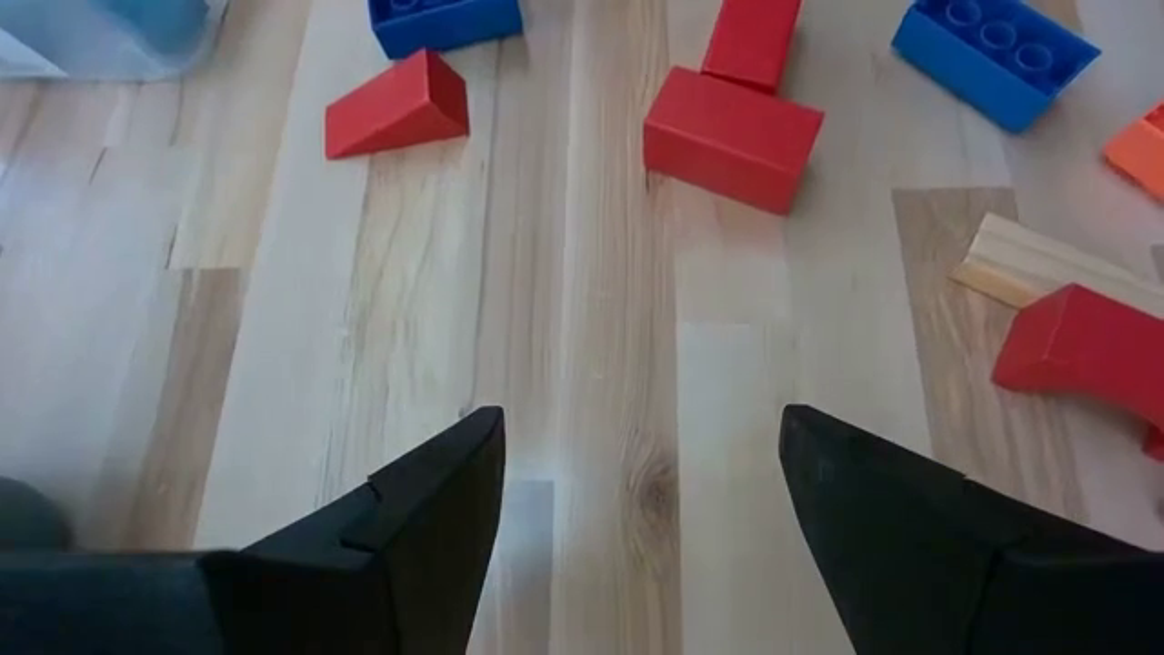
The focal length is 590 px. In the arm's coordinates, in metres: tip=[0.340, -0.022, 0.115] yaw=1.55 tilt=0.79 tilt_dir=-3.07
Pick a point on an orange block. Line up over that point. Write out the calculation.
Orange block: pixel (1133, 151)
Where the gripper would land: (646, 514)
Offset right in the image: about 0.187 m
Offset up in the image: about 0.123 m
Image right, in the arm's axes = (cos(yaw), sin(yaw)) = (cos(1.55), sin(1.55)) = (0.021, 1.000)
Image up, in the arm's axes = (-sin(yaw), cos(yaw)) = (-1.000, 0.021)
Move = offset right * image right + offset up * image up = 0.187 * (0.021, 1.000) + 0.123 * (-1.000, 0.021) = (-0.119, 0.190) m
Target = tip + move = (0.340, -0.022) + (-0.119, 0.190) = (0.221, 0.168) m
Length of the move = sqrt((-0.119)^2 + 0.190^2) = 0.224 m
Lined up to begin with (within 0.02 m)? 0.224 >= 0.02, so no
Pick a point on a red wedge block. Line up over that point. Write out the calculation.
Red wedge block: pixel (746, 57)
Where the gripper would land: (646, 514)
Offset right in the image: about 0.047 m
Offset up in the image: about 0.160 m
Image right, in the arm's axes = (cos(yaw), sin(yaw)) = (cos(1.55), sin(1.55)) = (0.021, 1.000)
Image up, in the arm's axes = (-sin(yaw), cos(yaw)) = (-1.000, 0.021)
Move = offset right * image right + offset up * image up = 0.047 * (0.021, 1.000) + 0.160 * (-1.000, 0.021) = (-0.159, 0.050) m
Target = tip + move = (0.340, -0.022) + (-0.159, 0.050) = (0.181, 0.028) m
Length of the move = sqrt((-0.159)^2 + 0.050^2) = 0.167 m
Lined up to begin with (within 0.02 m)? 0.167 >= 0.02, so no
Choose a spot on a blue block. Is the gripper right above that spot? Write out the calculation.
Blue block: pixel (988, 46)
Where the gripper would land: (646, 514)
Offset right in the image: about 0.142 m
Offset up in the image: about 0.167 m
Image right, in the arm's axes = (cos(yaw), sin(yaw)) = (cos(1.55), sin(1.55)) = (0.021, 1.000)
Image up, in the arm's axes = (-sin(yaw), cos(yaw)) = (-1.000, 0.021)
Move = offset right * image right + offset up * image up = 0.142 * (0.021, 1.000) + 0.167 * (-1.000, 0.021) = (-0.164, 0.146) m
Target = tip + move = (0.340, -0.022) + (-0.164, 0.146) = (0.176, 0.124) m
Length of the move = sqrt((-0.164)^2 + 0.146^2) = 0.220 m
Lined up (within 0.02 m)? 0.220 >= 0.02, so no
